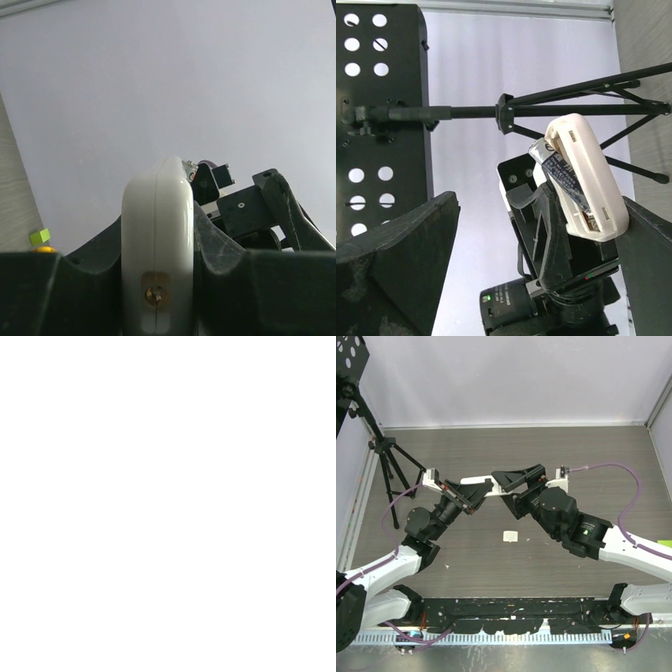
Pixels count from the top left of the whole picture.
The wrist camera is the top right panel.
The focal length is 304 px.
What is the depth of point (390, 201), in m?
0.48
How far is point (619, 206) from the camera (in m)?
0.12
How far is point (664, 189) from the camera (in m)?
0.57
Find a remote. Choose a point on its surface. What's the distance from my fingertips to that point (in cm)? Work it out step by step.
Where the fingertips would meet: pixel (534, 203), depth: about 14.9 cm
Remote: pixel (592, 183), depth: about 11.5 cm
Forward = object depth - fingertip depth = 11.5 - 14.9 = -3.4 cm
Right of the fingertips: about 2.2 cm
Down from the fingertips: about -1.1 cm
Distance = sqrt(forward^2 + right^2 + down^2) = sqrt((-3.4)^2 + 2.2^2 + (-1.1)^2) = 4.2 cm
